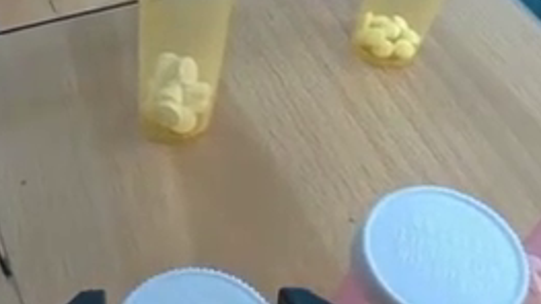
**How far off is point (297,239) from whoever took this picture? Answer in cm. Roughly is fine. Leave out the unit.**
18

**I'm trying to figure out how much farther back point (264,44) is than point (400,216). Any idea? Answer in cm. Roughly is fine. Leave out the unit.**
11

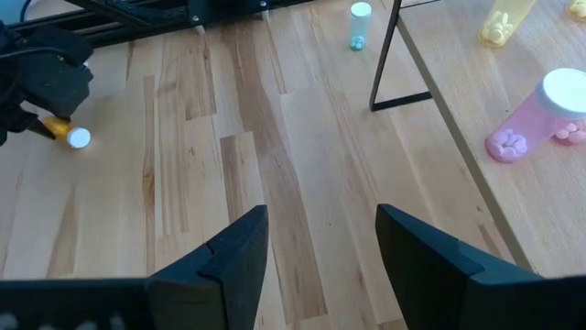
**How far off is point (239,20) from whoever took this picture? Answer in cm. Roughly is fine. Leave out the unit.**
47

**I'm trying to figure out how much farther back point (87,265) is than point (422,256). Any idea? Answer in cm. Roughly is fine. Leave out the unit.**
26

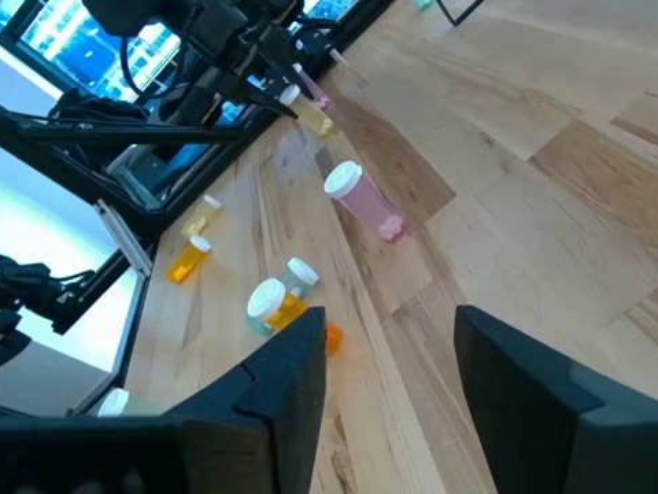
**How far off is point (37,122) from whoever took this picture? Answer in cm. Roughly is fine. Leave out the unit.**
66

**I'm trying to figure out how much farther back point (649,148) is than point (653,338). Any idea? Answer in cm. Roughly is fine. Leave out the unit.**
5

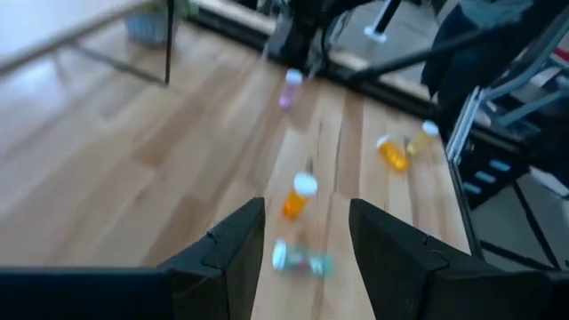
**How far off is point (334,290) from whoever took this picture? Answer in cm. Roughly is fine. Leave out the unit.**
32

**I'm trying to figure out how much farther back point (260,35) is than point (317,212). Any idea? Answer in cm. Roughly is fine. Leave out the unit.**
26

